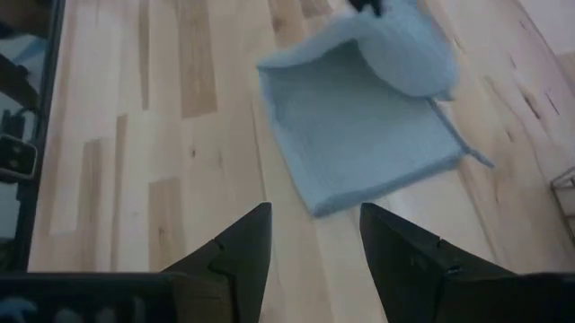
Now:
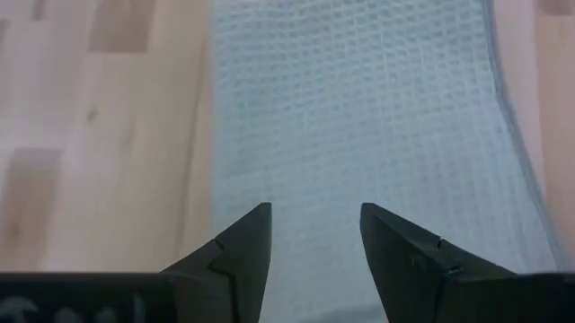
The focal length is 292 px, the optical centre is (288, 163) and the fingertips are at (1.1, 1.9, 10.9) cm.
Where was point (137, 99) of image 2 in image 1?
[218, 137]
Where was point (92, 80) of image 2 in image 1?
[188, 133]
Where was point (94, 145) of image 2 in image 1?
[199, 171]
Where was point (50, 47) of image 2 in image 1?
[158, 121]
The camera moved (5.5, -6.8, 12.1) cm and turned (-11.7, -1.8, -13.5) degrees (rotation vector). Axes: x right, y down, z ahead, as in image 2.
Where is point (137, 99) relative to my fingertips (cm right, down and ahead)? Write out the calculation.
In image 1: (218, 137)
Lens distortion: small
Without the rotation = (218, 137) rotated by (11.7, 1.8, 13.5) degrees = (240, 60)
Parallax in x = 240 − 137 = 103 px
Pixels from centre = 240 − 288 = -48 px
Depth = (focal length × move right − pixels from centre × move ahead) / parallax = (292 × 5.5 − (-48) × 12.1) / 103 = (1606 − (-580.8)) / 103 = 2186.8 / 103 = 21.2 cm
Right of the camera ≈ -11.1 cm
Down from the camera ≈ -4.7 cm
From the fingertips = (right, down, depth) − fingertips = (-11.1, -4.7, 21.2) − (1.1, 1.9, 10.9) = (-12.2, -6.6, 10.3) cm
Between the fingers? no
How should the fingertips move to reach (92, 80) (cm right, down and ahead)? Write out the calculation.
In image 1: (188, 133)
Lens distortion: small
Without the rotation = (188, 133) rotated by (11.7, 1.8, 13.5) degrees = (211, 49)
Parallax in x = 211 − 92 = 119 px
Pixels from centre = 211 − 288 = -77 px
Depth = (focal length × move right − pixels from centre × move ahead) / parallax = (292 × 5.5 − (-77) × 12.1) / 119 = (1606 − (-931.7)) / 119 = 2537.7 / 119 = 21.3 cm
Right of the camera ≈ -14.5 cm
Down from the camera ≈ -6.1 cm
From the fingertips = (right, down, depth) − fingertips = (-14.5, -6.1, 21.3) − (1.1, 1.9, 10.9) = (-15.6, -8.0, 10.4) cm
Between the fingers? no
